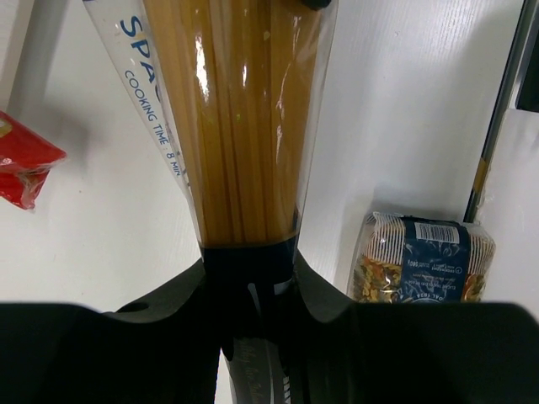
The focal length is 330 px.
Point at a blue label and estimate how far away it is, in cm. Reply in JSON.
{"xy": [436, 246], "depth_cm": 32.3}
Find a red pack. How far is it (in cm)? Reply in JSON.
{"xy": [29, 156], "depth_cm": 30.0}
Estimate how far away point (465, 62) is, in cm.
34.9
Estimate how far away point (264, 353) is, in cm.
10.4
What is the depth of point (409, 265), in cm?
32.5
